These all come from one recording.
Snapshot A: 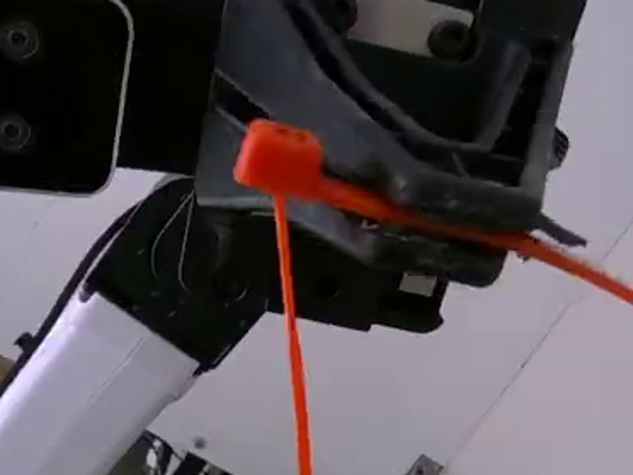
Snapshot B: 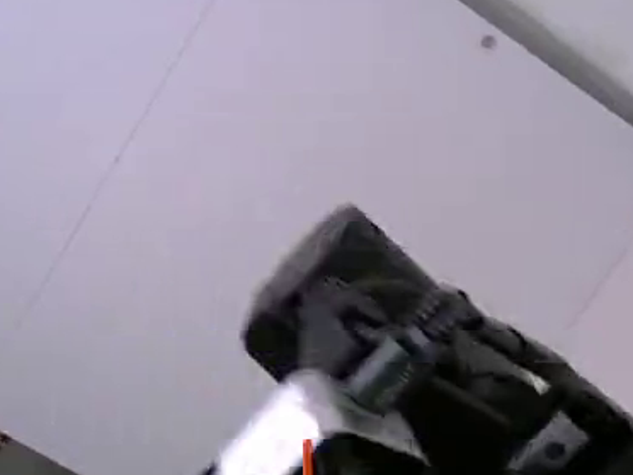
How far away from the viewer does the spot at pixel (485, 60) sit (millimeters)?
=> About 832 mm from the camera.
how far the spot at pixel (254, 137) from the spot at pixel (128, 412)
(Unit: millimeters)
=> About 387 mm.
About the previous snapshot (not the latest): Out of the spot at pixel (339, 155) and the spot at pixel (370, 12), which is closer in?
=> The spot at pixel (339, 155) is closer.
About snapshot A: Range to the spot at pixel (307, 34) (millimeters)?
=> Its depth is about 107 mm.
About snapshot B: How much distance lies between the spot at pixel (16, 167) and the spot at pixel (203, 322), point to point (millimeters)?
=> approx 292 mm
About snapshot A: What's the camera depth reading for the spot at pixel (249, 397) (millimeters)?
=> Estimated at 838 mm.
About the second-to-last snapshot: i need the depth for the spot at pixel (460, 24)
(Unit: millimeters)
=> Maybe 126 mm.
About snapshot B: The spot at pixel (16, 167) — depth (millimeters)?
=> Roughly 798 mm from the viewpoint.
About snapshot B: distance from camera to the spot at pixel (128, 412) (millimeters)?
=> Estimated at 846 mm.
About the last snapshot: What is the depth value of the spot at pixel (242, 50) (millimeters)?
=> Close to 805 mm.
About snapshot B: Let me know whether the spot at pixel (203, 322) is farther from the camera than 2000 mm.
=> No.
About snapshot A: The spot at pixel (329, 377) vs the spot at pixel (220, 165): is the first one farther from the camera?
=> Yes.
